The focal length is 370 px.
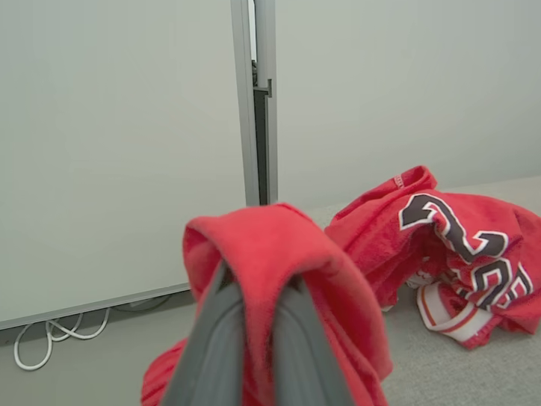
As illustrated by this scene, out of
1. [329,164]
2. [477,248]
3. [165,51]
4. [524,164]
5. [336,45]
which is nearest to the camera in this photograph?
[477,248]

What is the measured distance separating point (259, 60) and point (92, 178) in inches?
15.08

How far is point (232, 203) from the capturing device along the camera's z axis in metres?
0.774

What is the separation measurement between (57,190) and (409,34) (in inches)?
29.27

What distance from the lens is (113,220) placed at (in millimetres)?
721

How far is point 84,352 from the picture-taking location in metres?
0.754

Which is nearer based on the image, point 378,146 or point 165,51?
point 165,51

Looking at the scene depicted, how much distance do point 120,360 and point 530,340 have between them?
2.373 ft

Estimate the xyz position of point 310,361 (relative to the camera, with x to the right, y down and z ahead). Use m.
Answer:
(0.007, 0.027, 0.060)

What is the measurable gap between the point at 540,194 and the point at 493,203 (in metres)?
0.323

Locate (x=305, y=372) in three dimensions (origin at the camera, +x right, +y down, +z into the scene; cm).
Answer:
(0.6, 2.8, 5.9)

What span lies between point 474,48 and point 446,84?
0.297 ft

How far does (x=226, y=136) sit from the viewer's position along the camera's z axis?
0.725m

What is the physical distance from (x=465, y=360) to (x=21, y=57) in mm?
714

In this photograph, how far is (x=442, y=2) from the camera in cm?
72.8

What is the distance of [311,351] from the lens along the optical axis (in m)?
0.062

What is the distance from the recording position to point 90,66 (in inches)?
23.92

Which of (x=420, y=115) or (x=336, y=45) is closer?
(x=336, y=45)

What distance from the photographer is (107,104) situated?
0.637 metres

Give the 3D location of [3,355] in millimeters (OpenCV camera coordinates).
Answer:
(-579, 330, 749)

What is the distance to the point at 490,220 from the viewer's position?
25.1cm

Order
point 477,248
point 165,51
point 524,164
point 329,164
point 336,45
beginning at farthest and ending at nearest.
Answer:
point 524,164, point 329,164, point 336,45, point 165,51, point 477,248

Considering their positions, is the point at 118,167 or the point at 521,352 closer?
the point at 521,352
